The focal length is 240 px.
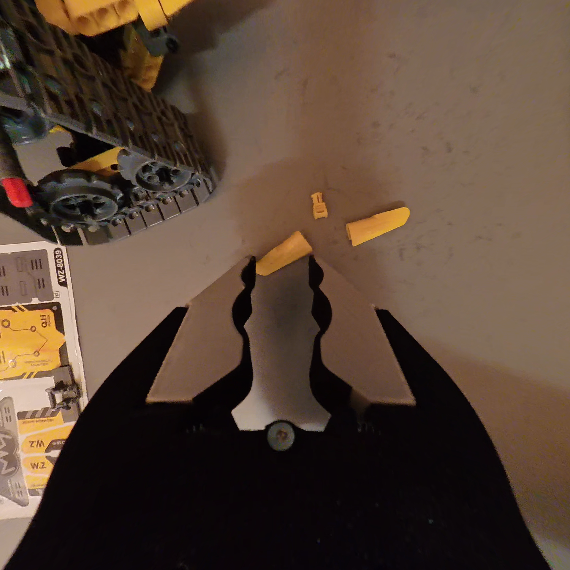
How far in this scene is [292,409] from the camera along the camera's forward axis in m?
0.164

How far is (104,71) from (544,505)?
1.123 feet

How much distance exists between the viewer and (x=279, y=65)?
0.502 ft

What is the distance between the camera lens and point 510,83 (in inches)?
5.91

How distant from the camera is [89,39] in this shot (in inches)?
3.94

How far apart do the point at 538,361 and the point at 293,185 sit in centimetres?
19.9

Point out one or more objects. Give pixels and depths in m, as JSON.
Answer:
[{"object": "tiny yellow clip-shaped connector", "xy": [319, 206], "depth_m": 0.152}, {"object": "printed sticker sheet", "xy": [33, 354], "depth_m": 0.165}, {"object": "desk", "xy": [401, 123], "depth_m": 0.153}]

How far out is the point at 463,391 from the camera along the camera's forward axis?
0.160m

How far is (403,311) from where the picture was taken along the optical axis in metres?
0.159

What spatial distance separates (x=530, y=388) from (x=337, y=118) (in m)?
0.218

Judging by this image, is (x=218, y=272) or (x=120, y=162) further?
(x=218, y=272)

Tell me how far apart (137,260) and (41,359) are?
0.097 m

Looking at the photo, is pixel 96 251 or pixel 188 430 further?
pixel 96 251

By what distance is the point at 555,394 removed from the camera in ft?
0.521

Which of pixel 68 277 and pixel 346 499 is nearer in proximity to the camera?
pixel 346 499

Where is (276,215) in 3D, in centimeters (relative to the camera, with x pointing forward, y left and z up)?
(15.8, 0.6, 4.6)

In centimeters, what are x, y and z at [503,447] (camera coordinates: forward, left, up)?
(16.1, -14.7, -11.0)

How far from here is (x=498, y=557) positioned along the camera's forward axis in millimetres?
38
